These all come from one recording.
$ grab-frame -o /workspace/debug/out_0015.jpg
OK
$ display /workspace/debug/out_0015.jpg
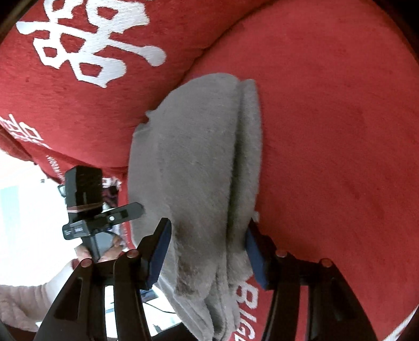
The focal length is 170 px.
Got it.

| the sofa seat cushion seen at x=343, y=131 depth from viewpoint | 6.8 centimeters |
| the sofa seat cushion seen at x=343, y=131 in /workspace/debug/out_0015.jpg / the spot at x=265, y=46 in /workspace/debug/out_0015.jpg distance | 9.1 centimeters |
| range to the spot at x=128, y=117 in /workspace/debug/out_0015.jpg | 25.4 centimeters |
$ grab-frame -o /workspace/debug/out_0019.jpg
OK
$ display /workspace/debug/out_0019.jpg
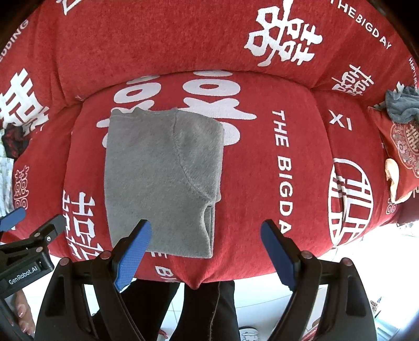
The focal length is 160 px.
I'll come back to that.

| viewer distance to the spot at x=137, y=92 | 36.5 centimeters |
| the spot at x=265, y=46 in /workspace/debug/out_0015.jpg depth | 10.2 centimeters |
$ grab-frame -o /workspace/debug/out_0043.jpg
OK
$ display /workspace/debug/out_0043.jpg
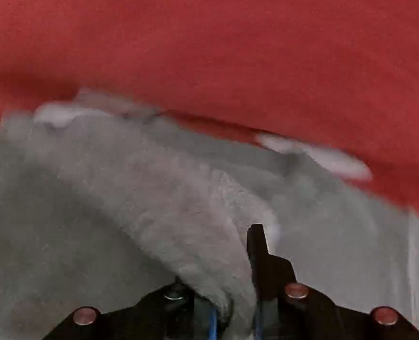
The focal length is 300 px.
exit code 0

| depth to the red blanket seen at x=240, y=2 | 18.9 centimeters |
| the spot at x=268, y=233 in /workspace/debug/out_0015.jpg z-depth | 10.8 centimeters |
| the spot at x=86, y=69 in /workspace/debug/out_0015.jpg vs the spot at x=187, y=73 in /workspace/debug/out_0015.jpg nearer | The spot at x=86, y=69 in /workspace/debug/out_0015.jpg |
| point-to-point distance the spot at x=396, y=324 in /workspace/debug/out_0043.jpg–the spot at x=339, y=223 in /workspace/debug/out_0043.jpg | 20.4 centimeters |
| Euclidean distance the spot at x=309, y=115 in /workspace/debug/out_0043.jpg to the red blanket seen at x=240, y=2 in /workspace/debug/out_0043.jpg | 12.1 centimeters |
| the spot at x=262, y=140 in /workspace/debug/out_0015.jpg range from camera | 11.3 centimeters |
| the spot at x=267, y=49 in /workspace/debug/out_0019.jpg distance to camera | 25.9 centimeters |
